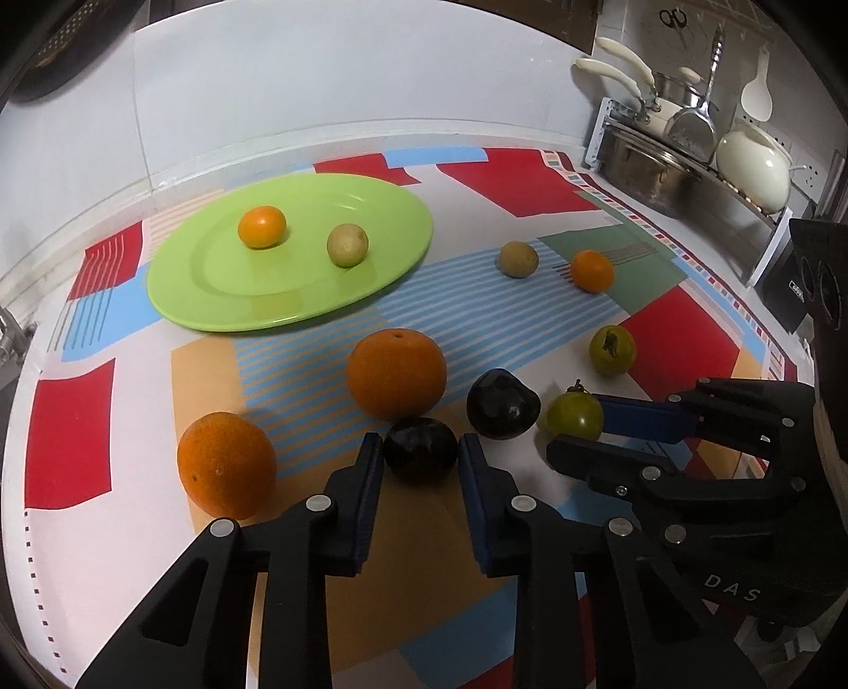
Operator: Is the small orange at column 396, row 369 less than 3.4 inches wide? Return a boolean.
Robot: True
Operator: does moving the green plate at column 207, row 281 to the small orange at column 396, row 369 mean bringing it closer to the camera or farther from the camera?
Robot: Closer
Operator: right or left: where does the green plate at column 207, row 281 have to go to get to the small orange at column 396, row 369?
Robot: Right
